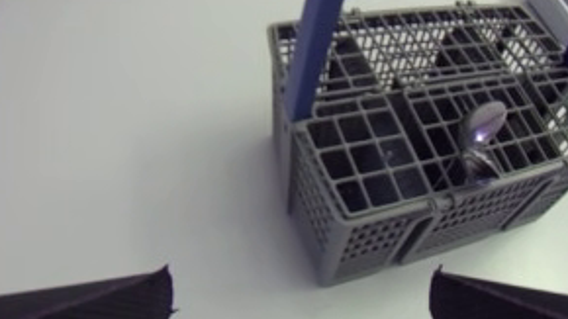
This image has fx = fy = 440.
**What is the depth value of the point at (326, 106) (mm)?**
242 mm.

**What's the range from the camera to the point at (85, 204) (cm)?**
Somewhere near 33.9 cm.

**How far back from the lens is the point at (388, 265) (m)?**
About 0.302 m from the camera.

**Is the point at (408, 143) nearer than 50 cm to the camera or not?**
Yep.

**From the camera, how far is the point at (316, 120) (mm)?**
Its depth is about 236 mm.

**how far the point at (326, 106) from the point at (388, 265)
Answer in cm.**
Around 13.0 cm.

